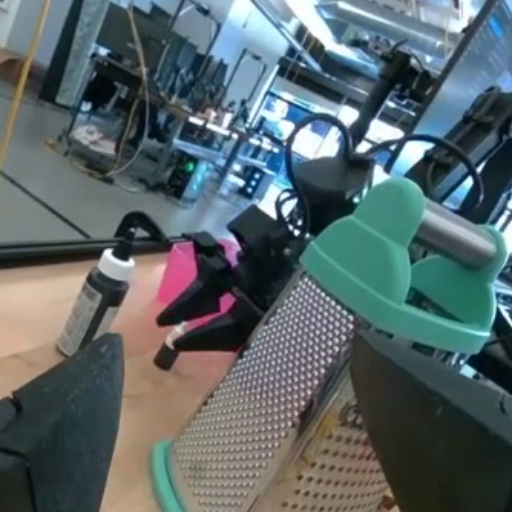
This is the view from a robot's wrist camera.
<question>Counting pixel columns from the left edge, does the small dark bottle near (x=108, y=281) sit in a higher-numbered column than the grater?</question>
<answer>No.</answer>
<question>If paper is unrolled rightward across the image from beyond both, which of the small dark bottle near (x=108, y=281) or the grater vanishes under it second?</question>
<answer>The grater.</answer>
